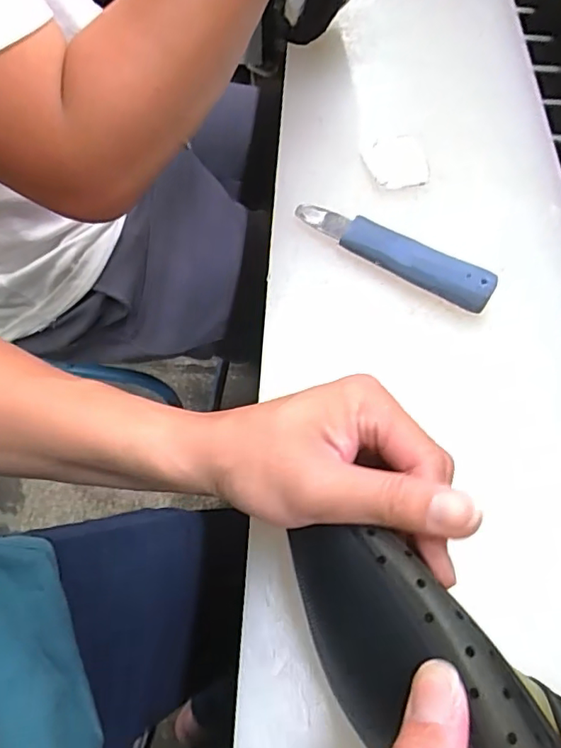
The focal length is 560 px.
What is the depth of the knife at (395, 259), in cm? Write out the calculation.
Edge pixels: (298, 205), (490, 298)
Physical size across the line of sight ≈ 15.7 cm
Size in pixels = √((490 - 298)² + (298 - 205)²) = 213 px
Distance = focal length · physical size / size in pixels = 560 · 15.7 / 213 = 41.3 cm
